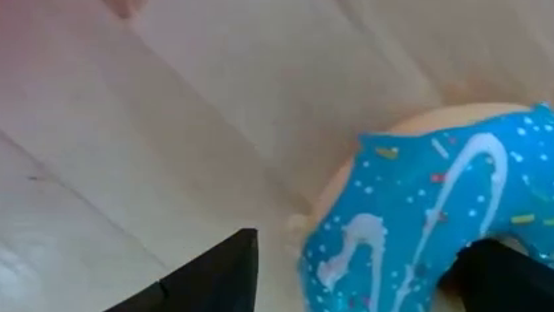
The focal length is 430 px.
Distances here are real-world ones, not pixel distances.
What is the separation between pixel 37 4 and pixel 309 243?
0.274 ft

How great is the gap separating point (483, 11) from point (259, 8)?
52 millimetres

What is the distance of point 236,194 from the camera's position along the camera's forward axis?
0.118 m

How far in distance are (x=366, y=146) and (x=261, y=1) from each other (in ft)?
0.136

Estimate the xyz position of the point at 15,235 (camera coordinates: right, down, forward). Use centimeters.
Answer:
(-7.4, 2.3, 12.8)

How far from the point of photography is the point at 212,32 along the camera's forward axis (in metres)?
0.105

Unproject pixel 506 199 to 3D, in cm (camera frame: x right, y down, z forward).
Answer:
(4.6, 0.9, 8.1)

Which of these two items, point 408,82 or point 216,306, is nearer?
point 216,306

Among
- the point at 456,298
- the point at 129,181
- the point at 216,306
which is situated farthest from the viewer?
the point at 129,181

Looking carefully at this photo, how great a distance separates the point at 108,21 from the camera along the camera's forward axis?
106 millimetres

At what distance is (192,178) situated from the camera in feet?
0.385

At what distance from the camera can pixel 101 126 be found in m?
0.115

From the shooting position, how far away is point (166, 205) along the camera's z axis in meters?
0.121

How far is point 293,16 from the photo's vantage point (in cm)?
10.2

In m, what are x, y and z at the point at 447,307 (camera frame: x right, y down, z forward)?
(0.040, 0.035, 0.095)

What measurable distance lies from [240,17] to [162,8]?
0.059ft

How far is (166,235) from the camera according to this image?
0.407ft

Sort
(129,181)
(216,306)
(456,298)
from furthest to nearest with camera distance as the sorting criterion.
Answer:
(129,181)
(456,298)
(216,306)

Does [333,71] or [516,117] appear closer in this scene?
[516,117]

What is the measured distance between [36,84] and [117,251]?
49 millimetres

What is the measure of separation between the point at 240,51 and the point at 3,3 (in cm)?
5.5

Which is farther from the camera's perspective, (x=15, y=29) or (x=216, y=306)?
(x=15, y=29)

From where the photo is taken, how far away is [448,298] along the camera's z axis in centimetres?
9.6
